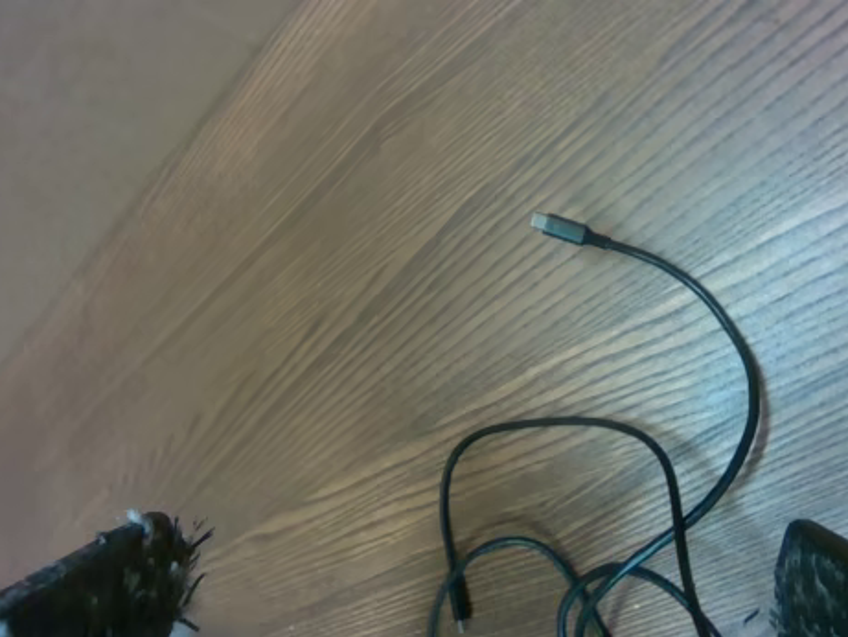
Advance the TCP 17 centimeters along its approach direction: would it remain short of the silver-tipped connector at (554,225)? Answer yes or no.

Yes.

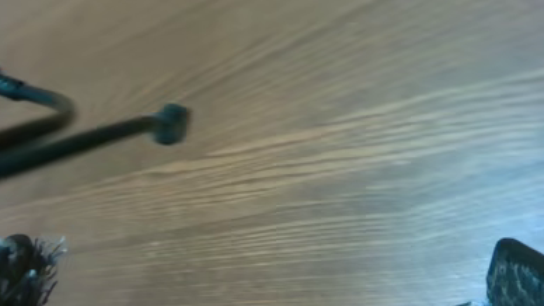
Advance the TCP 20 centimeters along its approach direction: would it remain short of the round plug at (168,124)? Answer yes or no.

Yes.

